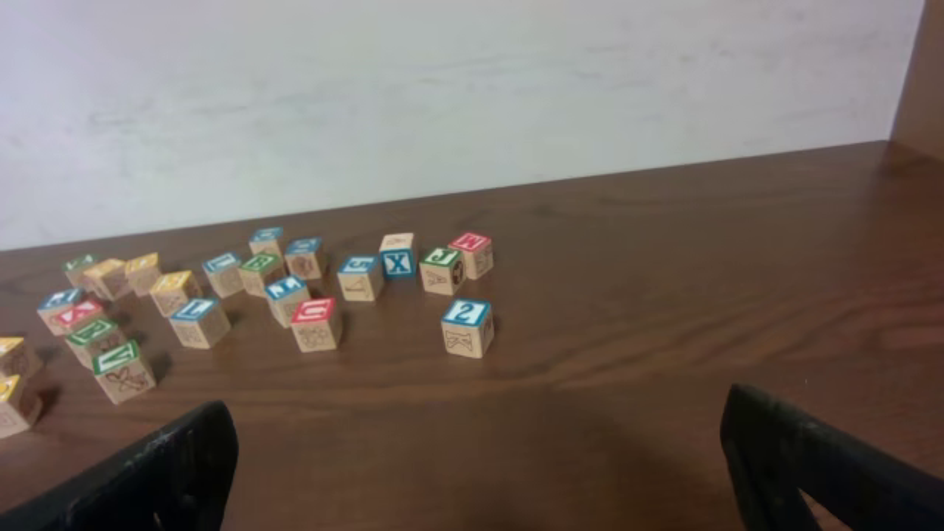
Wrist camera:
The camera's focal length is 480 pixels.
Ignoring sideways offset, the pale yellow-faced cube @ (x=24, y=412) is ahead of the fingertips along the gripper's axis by 19.3 centimetres.
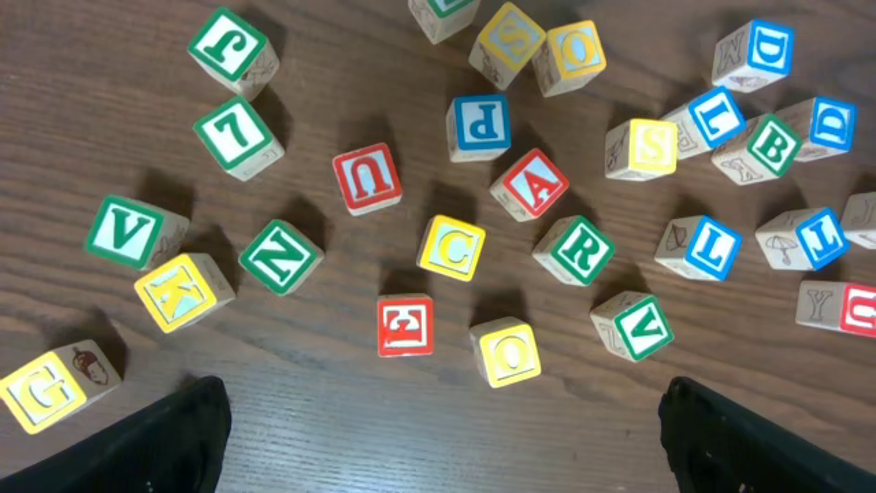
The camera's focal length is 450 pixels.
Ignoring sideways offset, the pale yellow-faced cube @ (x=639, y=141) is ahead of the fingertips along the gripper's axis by 18.7 centimetres.
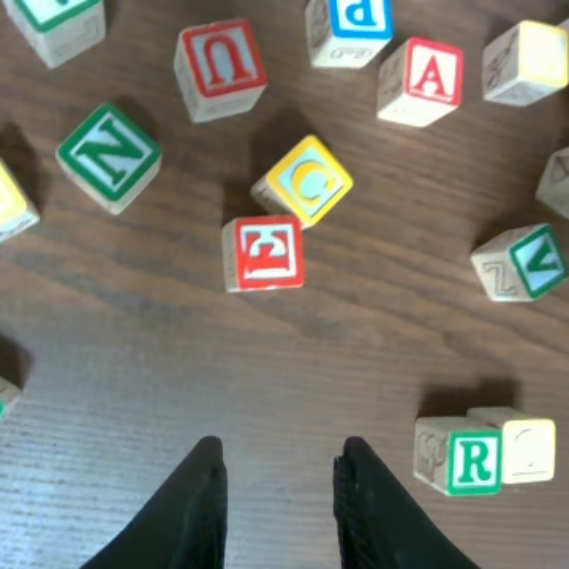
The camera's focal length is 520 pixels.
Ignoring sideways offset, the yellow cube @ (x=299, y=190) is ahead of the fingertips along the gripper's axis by 14.5 centimetres.
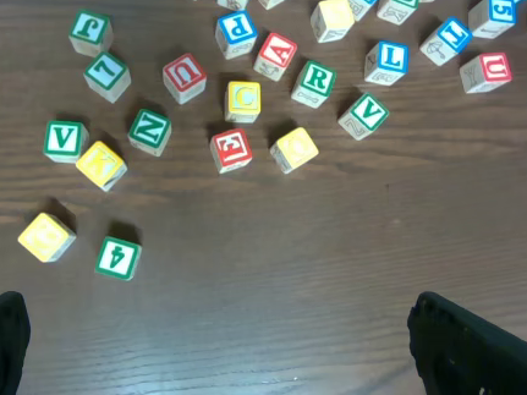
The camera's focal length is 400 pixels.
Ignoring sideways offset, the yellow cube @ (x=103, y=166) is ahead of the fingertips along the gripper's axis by 23.8 centimetres.
